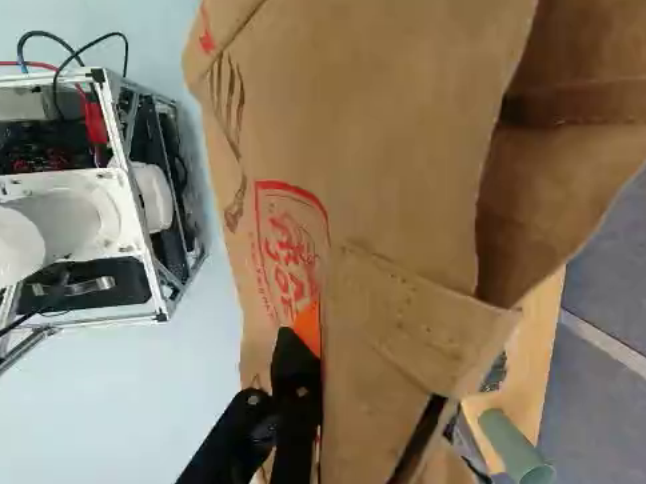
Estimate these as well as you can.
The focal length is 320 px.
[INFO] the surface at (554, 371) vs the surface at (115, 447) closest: the surface at (554, 371)
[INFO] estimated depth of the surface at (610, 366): 27.5 in
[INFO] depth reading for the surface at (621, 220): 25.3 in
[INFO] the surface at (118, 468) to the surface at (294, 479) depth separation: 57.5 in
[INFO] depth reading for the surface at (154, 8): 41.9 in
